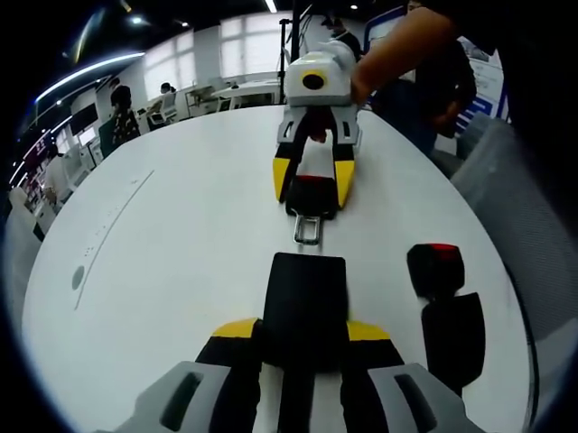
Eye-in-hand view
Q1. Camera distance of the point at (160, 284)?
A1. 5.5 inches or so.

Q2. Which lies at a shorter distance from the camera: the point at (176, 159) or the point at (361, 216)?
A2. Pretty sure it's the point at (361, 216).

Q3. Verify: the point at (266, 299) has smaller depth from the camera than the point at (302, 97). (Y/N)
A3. Y

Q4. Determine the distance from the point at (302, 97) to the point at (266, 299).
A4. I'd say 8.3 inches.

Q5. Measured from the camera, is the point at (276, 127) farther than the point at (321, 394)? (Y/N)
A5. Y

